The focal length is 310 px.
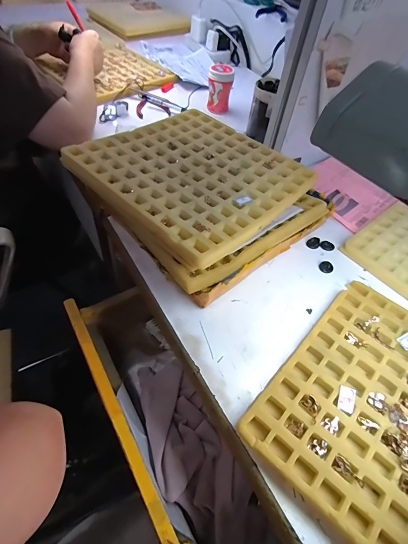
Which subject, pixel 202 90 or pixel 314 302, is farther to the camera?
pixel 202 90

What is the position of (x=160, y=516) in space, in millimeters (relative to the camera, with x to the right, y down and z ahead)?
(-43, 241, 304)

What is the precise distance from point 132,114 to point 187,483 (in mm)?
678

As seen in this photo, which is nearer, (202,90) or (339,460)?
(339,460)

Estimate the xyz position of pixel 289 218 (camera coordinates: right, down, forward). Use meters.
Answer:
(0.119, -0.075, 0.432)

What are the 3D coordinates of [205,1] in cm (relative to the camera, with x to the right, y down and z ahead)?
(0.5, -75.5, 86.2)

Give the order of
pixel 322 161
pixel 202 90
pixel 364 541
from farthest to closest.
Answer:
1. pixel 202 90
2. pixel 322 161
3. pixel 364 541

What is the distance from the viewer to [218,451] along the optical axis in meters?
0.38

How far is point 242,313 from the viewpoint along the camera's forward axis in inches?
15.15

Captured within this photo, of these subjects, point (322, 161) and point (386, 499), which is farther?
point (322, 161)

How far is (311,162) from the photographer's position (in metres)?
0.60

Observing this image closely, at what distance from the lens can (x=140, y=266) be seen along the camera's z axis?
1.336ft

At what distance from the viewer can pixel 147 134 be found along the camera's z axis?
1.559 ft

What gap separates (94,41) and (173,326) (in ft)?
2.11

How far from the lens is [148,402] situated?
40.1cm

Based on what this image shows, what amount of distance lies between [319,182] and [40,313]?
0.82 metres

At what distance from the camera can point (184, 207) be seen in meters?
0.38

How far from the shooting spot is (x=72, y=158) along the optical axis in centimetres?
40.0

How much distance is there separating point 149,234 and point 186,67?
72.6 centimetres

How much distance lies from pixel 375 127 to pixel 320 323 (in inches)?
8.82

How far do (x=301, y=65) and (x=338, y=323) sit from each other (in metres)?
0.36

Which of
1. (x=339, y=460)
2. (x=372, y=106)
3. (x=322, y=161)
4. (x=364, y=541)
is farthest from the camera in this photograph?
(x=322, y=161)

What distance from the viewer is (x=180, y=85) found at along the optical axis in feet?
2.55
